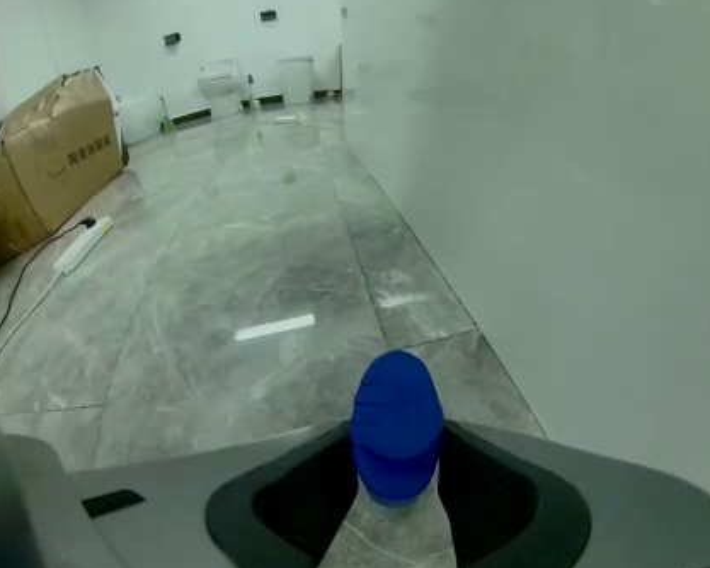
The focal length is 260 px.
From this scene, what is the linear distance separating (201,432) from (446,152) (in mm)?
452

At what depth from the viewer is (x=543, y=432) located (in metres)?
0.20

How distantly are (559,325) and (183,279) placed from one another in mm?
556

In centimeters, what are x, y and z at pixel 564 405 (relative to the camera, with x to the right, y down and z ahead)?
(19.4, 11.6, 17.7)

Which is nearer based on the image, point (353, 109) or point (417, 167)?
point (417, 167)

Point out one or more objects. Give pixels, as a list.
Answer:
- white bathtub [675,177]
- bottle [397,429]

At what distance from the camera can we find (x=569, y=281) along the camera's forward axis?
0.17 meters

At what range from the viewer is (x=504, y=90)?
0.612 feet

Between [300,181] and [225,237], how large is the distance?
29.5 cm

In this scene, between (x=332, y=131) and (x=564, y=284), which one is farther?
(x=332, y=131)

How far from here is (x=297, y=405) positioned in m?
0.26

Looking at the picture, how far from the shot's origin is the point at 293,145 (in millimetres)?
1040

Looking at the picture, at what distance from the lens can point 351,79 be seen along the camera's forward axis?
734mm

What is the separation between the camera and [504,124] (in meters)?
0.20

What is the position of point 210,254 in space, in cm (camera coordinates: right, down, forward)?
(-28.4, -5.9, 48.6)

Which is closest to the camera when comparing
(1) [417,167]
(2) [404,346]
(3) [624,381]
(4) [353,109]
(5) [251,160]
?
(3) [624,381]

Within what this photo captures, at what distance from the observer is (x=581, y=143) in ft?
0.42

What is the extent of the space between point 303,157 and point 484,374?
0.91 metres
